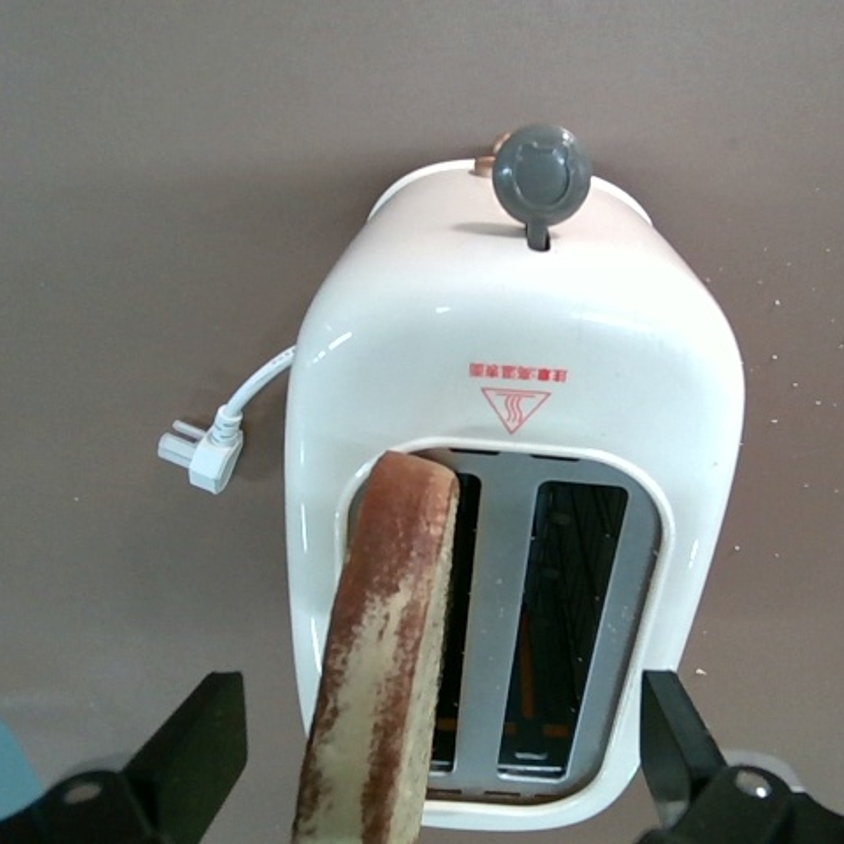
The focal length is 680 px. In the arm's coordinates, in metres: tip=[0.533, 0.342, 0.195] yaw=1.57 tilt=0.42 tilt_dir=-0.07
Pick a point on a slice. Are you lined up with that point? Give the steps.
Slice: at (363, 786)
Where the gripper would land: (447, 657)
Error right in the picture: about -0.011 m
Error up in the picture: about 0.020 m (as if seen from straight overhead; perspective puts the point's pixel below the landing spot)
Picture right, in the arm's axes = (cos(yaw), sin(yaw)) = (cos(1.57), sin(1.57)) = (0.001, 1.000)
Picture up, in the arm's axes = (-sin(yaw), cos(yaw)) = (-1.000, 0.001)
Move = error right * picture right + error up * picture up = -0.011 * (0.001, 1.000) + 0.020 * (-1.000, 0.001) = (-0.020, -0.011) m
New position = tip + move = (0.533, 0.342) + (-0.020, -0.011) = (0.513, 0.331) m
Distance to move = sqrt((-0.020)^2 + (-0.011)^2) = 0.023 m
Lined up (within 0.02 m)? 0.023 >= 0.02, so no
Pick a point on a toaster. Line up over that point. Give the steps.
Toaster: at (507, 329)
Where the gripper would land: (447, 657)
Error right in the picture: about 0.016 m
Error up in the picture: about 0.076 m
Picture right, in the arm's axes = (cos(yaw), sin(yaw)) = (cos(1.57), sin(1.57)) = (0.001, 1.000)
Picture up, in the arm's axes = (-sin(yaw), cos(yaw)) = (-1.000, 0.001)
Move = error right * picture right + error up * picture up = 0.016 * (0.001, 1.000) + 0.076 * (-1.000, 0.001) = (-0.076, 0.016) m
New position = tip + move = (0.533, 0.342) + (-0.076, 0.016) = (0.457, 0.358) m
Distance to move = sqrt((-0.076)^2 + 0.016^2) = 0.078 m
Lined up before moving (within 0.02 m)? 0.078 >= 0.02, so no
